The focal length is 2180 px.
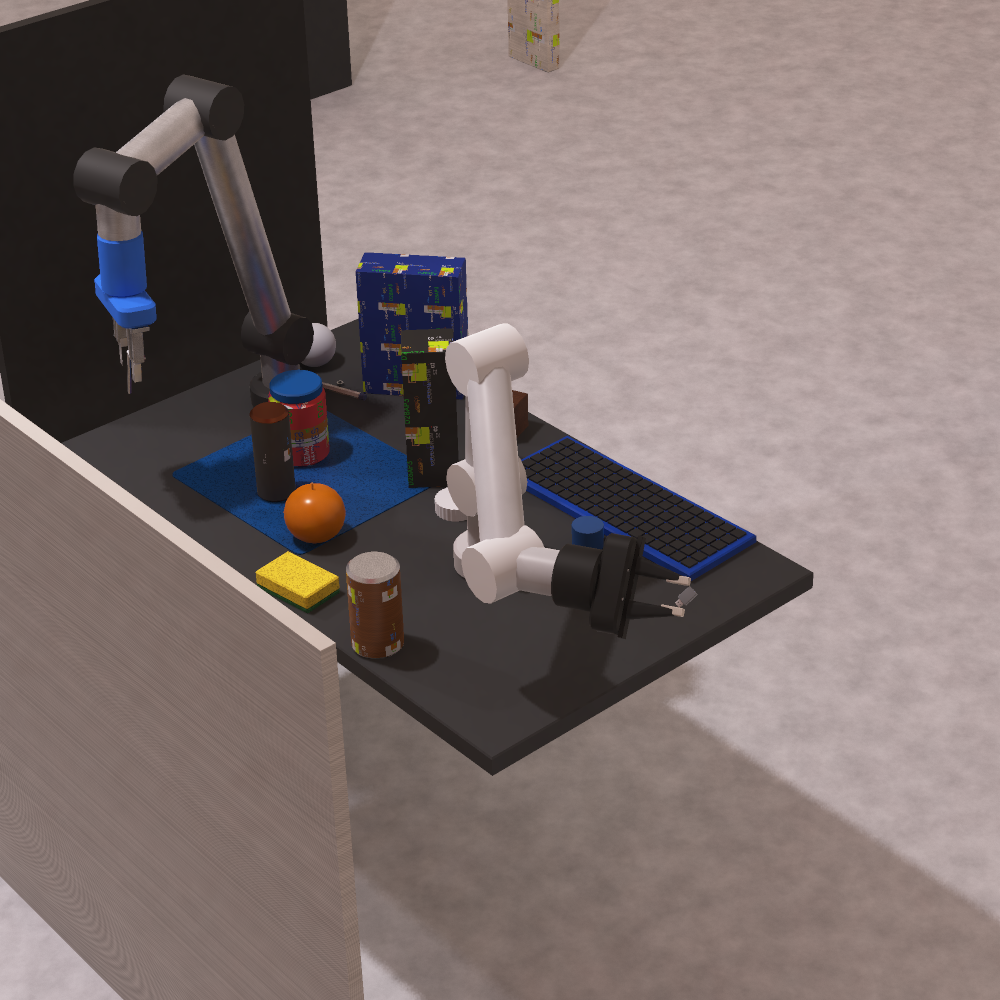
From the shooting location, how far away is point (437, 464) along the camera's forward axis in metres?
3.01

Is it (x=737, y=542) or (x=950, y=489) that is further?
(x=950, y=489)

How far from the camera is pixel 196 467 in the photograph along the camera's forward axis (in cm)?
308.3

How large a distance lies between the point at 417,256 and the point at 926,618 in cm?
124.9

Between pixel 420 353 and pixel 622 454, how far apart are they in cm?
147.7

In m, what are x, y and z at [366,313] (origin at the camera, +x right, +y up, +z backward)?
(-0.194, 0.271, -3.172)

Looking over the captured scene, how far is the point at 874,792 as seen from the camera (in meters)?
3.48

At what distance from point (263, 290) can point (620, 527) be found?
619 mm

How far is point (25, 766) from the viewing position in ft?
10.10

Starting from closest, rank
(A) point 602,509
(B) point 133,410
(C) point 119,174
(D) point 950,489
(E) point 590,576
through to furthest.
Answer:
(E) point 590,576 < (C) point 119,174 < (A) point 602,509 < (B) point 133,410 < (D) point 950,489

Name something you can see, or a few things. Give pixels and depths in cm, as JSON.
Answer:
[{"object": "box", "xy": [405, 306], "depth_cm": 315.5}, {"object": "sponge", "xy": [297, 582], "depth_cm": 280.0}]

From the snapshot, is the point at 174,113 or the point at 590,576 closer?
the point at 590,576

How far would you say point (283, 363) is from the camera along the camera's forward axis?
316.6 centimetres

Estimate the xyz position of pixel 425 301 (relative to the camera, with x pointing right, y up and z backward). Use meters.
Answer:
(-0.107, 0.286, -3.145)

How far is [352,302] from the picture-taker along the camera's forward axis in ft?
16.08

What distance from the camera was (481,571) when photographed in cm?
255.5

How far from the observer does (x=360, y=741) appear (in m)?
3.61

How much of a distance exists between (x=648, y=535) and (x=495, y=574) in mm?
410
